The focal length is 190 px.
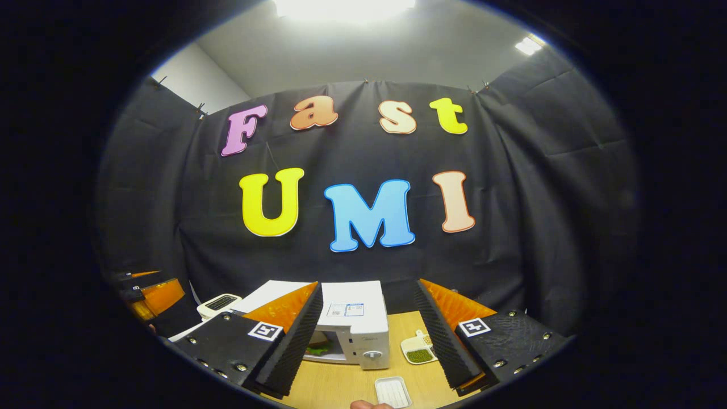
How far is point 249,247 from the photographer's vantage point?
668 mm

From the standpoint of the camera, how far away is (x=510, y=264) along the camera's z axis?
64.8 centimetres

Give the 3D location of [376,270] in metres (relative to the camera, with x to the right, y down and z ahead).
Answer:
(0.051, 0.293, 0.718)

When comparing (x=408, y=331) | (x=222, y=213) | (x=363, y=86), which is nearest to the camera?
(x=408, y=331)

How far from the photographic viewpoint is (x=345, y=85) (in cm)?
76.3

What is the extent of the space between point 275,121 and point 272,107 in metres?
0.121

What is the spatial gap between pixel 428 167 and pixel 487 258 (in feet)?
1.866

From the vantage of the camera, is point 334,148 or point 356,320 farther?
point 334,148

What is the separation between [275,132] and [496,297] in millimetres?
1417

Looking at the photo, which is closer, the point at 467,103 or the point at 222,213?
the point at 222,213

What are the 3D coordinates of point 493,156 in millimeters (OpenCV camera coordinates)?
(673, -307, 731)

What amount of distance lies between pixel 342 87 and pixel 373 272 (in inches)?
41.45

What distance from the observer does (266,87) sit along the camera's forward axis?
150.1 cm

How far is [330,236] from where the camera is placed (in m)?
0.715

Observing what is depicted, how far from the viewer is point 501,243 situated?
0.677m

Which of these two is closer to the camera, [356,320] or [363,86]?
[356,320]

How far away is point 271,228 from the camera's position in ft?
2.227

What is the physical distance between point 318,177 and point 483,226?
79.0 cm

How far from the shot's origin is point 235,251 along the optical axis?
653 millimetres

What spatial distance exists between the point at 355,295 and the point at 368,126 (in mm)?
766

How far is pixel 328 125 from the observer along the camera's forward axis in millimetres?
734

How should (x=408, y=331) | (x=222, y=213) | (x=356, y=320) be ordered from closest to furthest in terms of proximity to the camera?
1. (x=356, y=320)
2. (x=408, y=331)
3. (x=222, y=213)

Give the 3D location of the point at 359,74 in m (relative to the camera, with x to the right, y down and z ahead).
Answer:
(-0.055, -1.727, 1.513)
